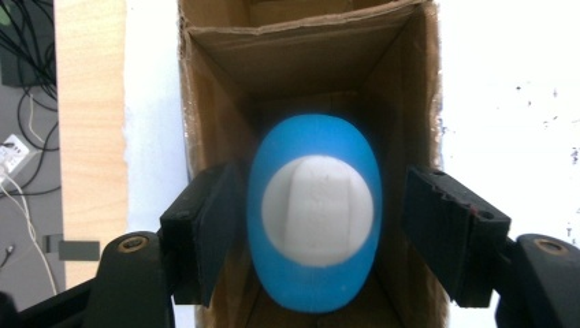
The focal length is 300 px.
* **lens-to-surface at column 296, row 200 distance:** 8 cm.
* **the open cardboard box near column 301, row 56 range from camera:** 15 cm.
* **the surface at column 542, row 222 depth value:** 27 cm.
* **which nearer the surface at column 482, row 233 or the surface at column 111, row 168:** The surface at column 482, row 233.
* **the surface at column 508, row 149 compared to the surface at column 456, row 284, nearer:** The surface at column 456, row 284.
